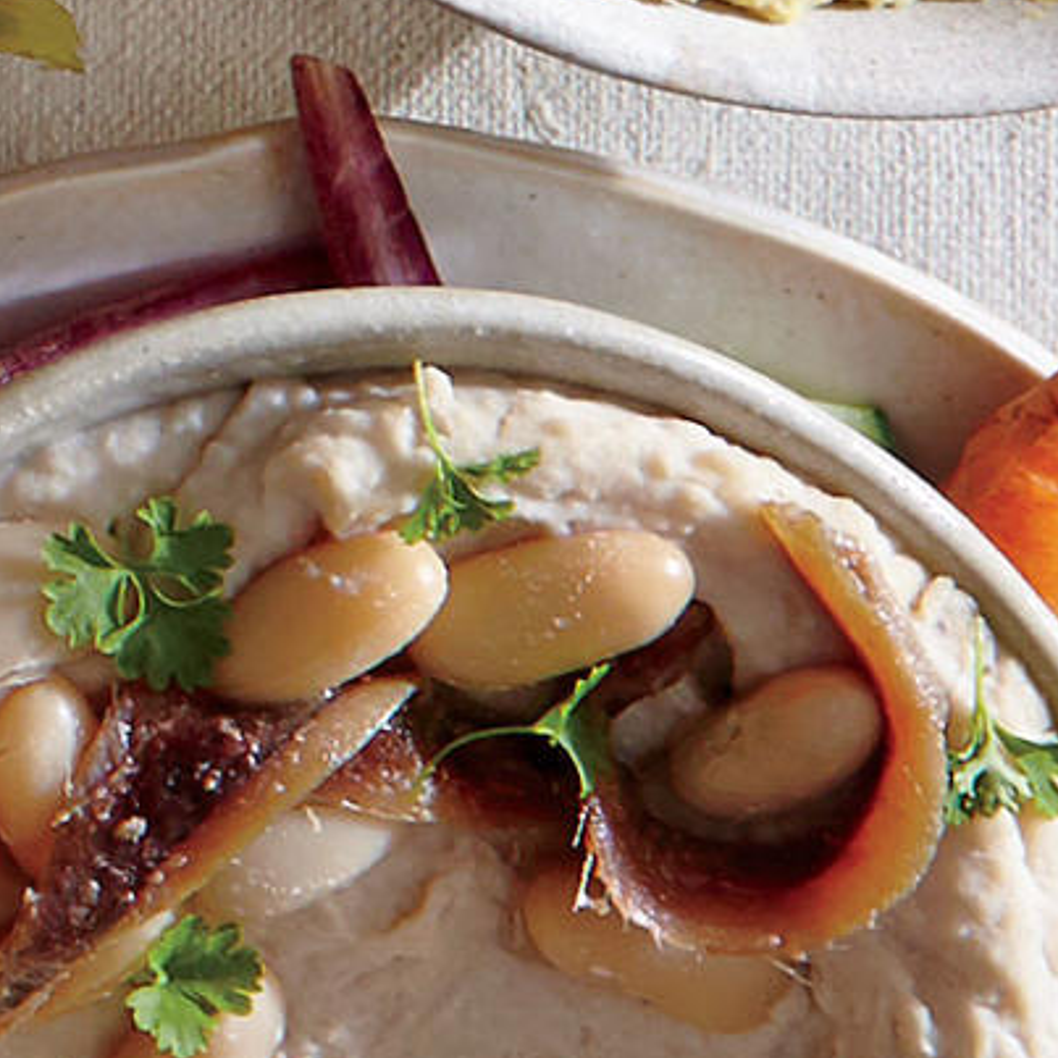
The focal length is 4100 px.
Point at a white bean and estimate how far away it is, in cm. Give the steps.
Location: (555, 607)
Endpoints: (413, 649), (694, 565)
Apparent span = √((694 − 413)² + (649 − 565)²) = 293 px
Physical span ≈ 2.2 cm
Depth = focal length × physical span / apparent span = 4100 × 2.2 / 293 = 30.8 cm
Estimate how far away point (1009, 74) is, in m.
0.322
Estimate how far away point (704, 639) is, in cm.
31.3
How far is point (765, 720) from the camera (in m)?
0.308
